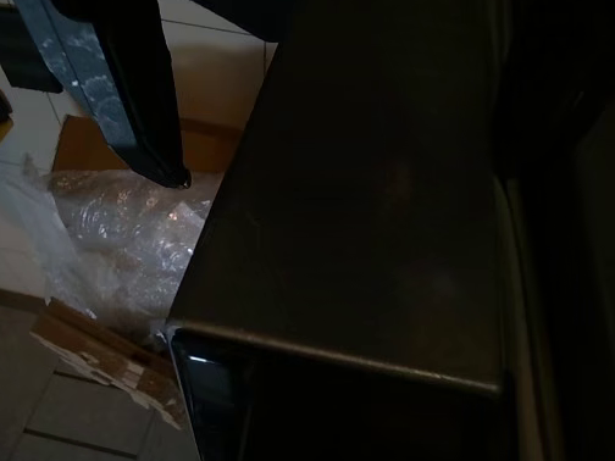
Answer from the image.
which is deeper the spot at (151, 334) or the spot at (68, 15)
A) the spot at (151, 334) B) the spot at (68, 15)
A
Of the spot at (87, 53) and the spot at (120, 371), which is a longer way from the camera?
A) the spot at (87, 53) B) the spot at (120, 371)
B
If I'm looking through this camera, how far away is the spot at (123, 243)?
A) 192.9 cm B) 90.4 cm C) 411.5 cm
B
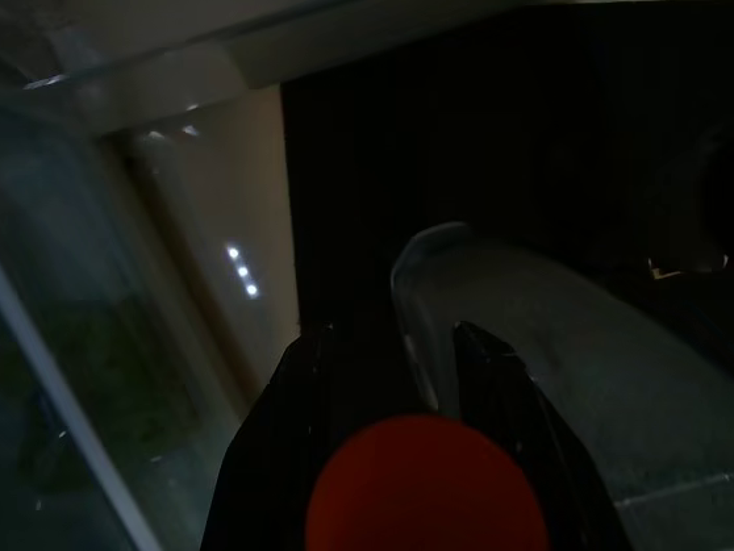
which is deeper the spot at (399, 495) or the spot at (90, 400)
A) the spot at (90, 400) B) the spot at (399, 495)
A
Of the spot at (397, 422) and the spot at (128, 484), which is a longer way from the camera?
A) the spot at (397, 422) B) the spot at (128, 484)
B
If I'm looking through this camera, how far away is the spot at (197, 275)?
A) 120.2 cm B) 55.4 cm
B
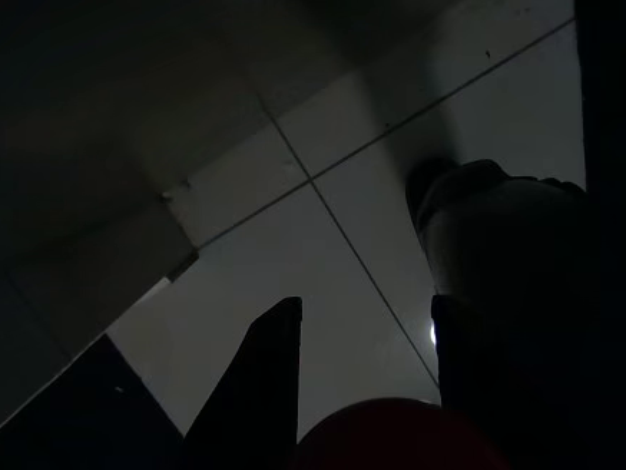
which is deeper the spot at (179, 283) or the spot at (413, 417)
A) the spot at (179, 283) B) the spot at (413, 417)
A
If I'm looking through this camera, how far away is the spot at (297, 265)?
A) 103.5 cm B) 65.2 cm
B
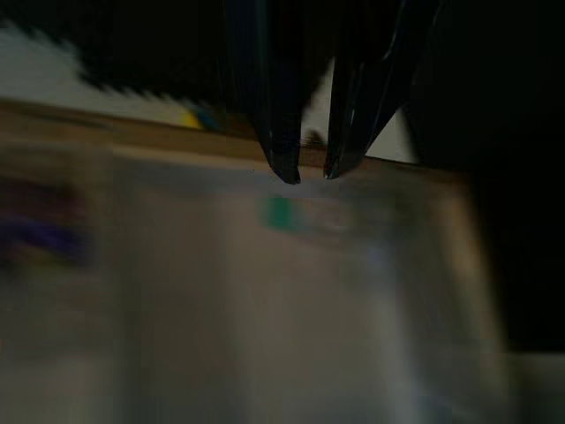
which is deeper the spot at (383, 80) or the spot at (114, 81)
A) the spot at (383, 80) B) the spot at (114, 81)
B
